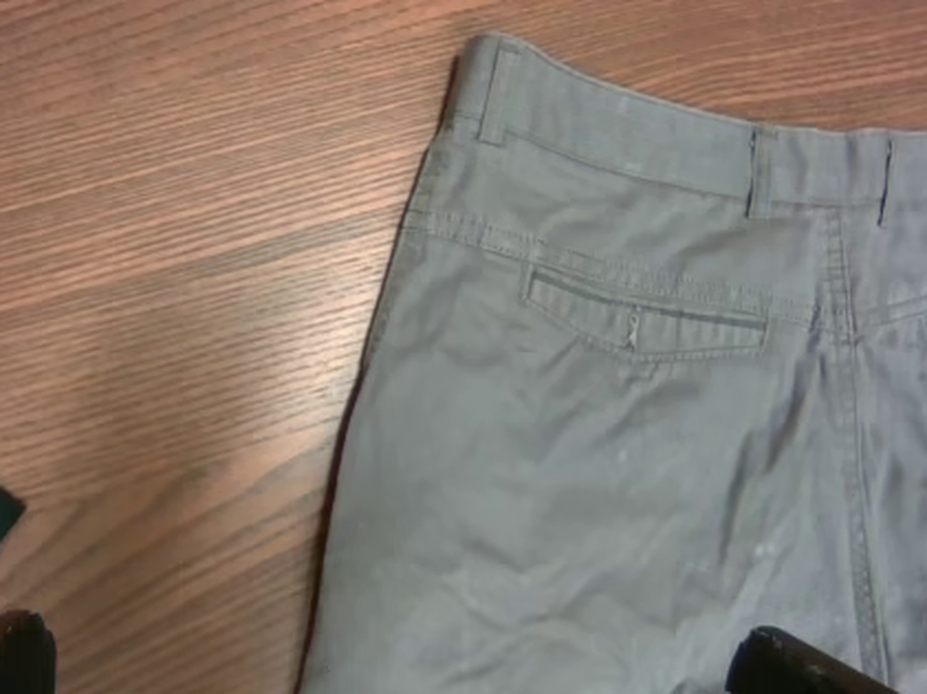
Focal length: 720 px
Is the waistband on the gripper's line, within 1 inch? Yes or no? no
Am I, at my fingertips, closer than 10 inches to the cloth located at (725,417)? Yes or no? no
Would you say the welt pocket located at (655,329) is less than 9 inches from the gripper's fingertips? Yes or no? no
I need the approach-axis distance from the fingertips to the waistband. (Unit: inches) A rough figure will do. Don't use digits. twelve inches
